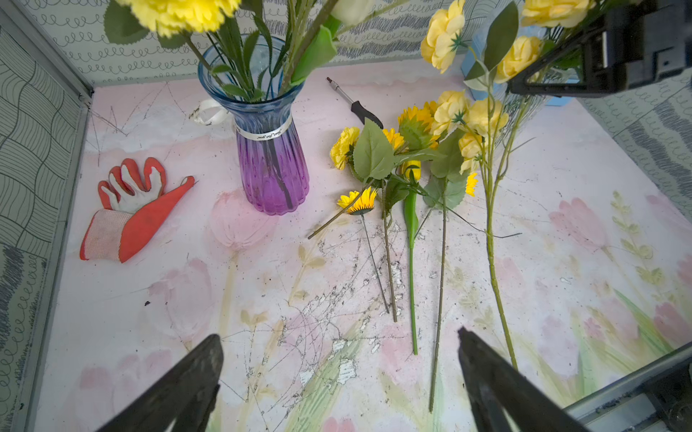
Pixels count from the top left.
Q1. Scanning upward from the bottom edge of the image, which of the yellow carnation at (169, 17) or the vase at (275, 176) do you hit first?
A1. The vase

Q2. Suppose someone mistakenly exchanged the positions of the vase and the red glove. Would the vase end up on the right or left of the red glove from this camera's view?
A2. Left

Q3. Suppose the vase stays put and the red glove is blown toward it. Would the red glove drift to the right in the photo?
A3. Yes

Q4. Suppose both were swapped for identical balls at the same spots. Which ball would appear tinier, the vase or the yellow carnation?
A4. The vase

Q5. With pixel rows counted downward from the top edge, which has the smaller row number, the yellow carnation or the vase?
A5. The yellow carnation

Q6. Hit the yellow carnation from its left side, as seen in the image: would it move toward the picture's middle?
A6. Yes

